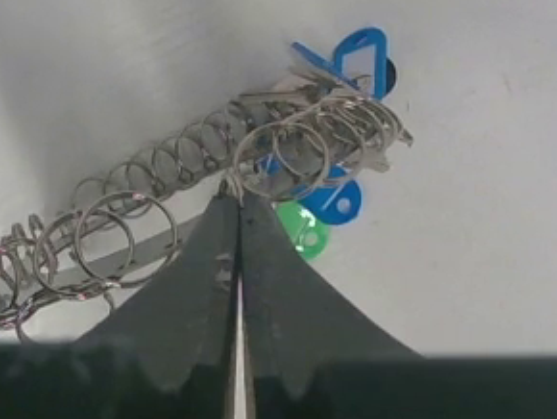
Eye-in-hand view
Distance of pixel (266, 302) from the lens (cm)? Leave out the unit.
9
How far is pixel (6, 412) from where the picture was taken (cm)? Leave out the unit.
3
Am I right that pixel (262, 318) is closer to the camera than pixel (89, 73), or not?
Yes
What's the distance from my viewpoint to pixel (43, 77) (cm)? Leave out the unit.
29
